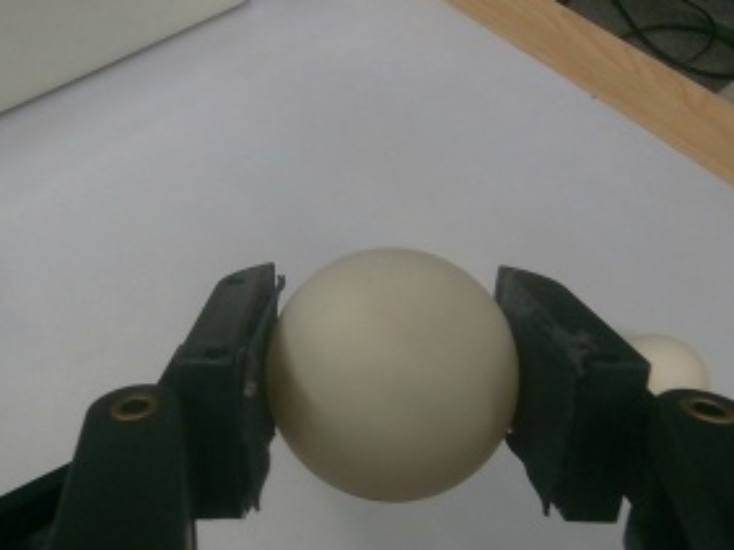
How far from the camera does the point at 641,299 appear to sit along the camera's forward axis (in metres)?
0.299

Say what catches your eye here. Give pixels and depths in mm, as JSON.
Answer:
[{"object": "cream round plastic ball", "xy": [390, 372], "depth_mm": 69}]

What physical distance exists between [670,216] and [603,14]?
4.681 ft

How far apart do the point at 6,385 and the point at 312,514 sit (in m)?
0.151

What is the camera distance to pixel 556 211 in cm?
32.5

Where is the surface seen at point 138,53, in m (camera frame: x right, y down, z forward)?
(-0.152, -0.148, 0.367)

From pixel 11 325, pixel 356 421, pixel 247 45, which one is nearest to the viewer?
pixel 356 421

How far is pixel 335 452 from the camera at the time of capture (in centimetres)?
7.6

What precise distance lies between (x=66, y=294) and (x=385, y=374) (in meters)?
0.253

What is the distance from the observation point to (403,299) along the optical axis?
0.074 metres

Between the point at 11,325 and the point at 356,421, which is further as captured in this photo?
the point at 11,325

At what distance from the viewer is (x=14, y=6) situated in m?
0.286

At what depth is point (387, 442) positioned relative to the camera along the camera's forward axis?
0.235 ft

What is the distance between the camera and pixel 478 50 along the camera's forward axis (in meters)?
0.396

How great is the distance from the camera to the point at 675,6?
61.49 inches

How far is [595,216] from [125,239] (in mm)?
258

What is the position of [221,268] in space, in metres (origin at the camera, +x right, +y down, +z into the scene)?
(-0.075, -0.003, 0.287)

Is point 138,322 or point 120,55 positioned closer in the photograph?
point 138,322
